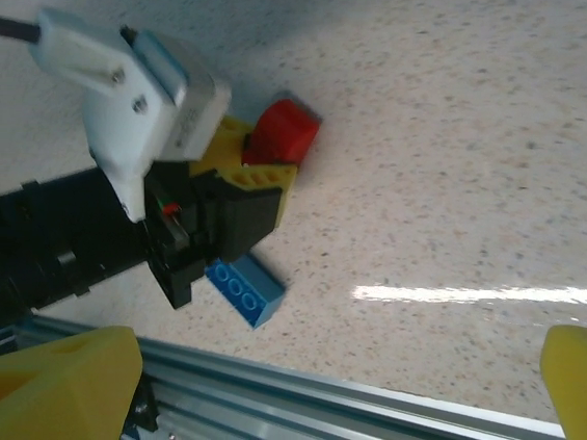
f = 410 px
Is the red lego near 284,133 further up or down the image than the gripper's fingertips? The red lego near 284,133 is further up in the image.
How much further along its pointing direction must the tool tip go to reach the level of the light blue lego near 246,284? I'd say 17.5 centimeters.
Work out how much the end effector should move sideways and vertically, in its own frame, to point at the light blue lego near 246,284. You'd move 6.7 centimeters to the left and 12.3 centimeters down.
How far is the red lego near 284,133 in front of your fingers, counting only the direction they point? Looks like 17.2 centimeters.
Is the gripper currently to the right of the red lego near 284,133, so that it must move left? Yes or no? yes
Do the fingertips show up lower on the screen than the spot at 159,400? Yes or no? No.
